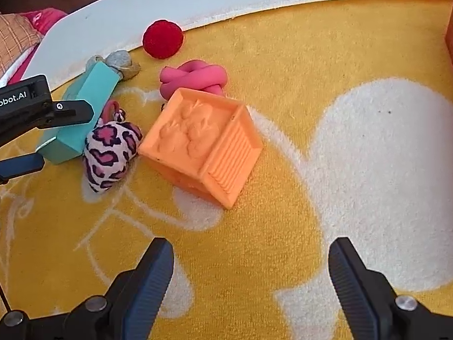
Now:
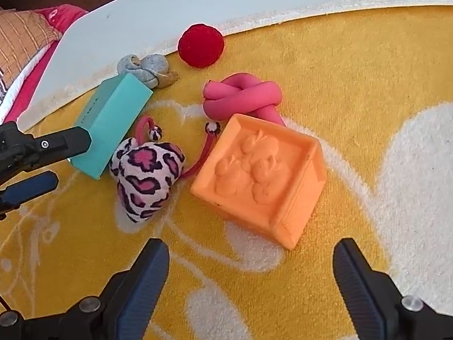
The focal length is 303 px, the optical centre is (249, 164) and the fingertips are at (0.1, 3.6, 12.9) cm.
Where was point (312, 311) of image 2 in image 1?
[247, 265]
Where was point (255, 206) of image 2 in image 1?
[189, 160]
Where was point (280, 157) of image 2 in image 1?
[212, 119]
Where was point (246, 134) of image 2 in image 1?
[186, 104]
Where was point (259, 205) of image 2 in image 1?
[191, 159]
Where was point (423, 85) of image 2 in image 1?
[359, 65]
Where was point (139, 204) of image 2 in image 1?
[99, 175]
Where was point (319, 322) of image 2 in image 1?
[254, 275]
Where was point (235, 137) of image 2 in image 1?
[177, 106]
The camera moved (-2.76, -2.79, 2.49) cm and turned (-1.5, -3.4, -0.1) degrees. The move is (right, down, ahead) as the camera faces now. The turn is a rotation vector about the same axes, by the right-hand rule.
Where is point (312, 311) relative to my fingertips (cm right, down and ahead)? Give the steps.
In image 1: (247, 265)
Lens distortion: too large to triangulate
Estimated depth: about 16.3 cm
Right of the camera: about 3.7 cm
Down from the camera: about 8.8 cm
Offset = (right, down, depth) - fingertips = (3.7, 8.8, 16.3) - (0.1, 3.6, 12.9) = (3.6, 5.2, 3.4) cm
Would closing now pinch that exact spot? no
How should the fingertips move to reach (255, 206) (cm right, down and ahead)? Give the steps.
In image 1: (189, 160)
Lens distortion: small
With the camera's turn undone = (189, 160) rotated by (1.5, 3.4, 0.1) degrees = (207, 152)
Parallax in y = 152 - 206 = -54 px
Pixels from centre = 152 - 164 = -12 px
Depth = (focal length * move down - pixels from centre * move ahead) / parallax = (303 * (-2.79) - (-12) * 2.49) / (-54) = (-845.37 - (-29.88)) / (-54) = -815.49 / (-54) = 15.1 cm
Right of the camera = (x - centre x) * depth / focal length = (255 - 249) * 15.1 / 303 = 0.3 cm
Down from the camera = (y - centre y) * depth / focal length = (206 - 164) * 15.1 / 303 = 2.1 cm
Offset = (right, down, depth) - fingertips = (0.3, 2.1, 15.1) - (0.1, 3.6, 12.9) = (0.2, -1.5, 2.2) cm
Would closing now pinch that exact spot? no
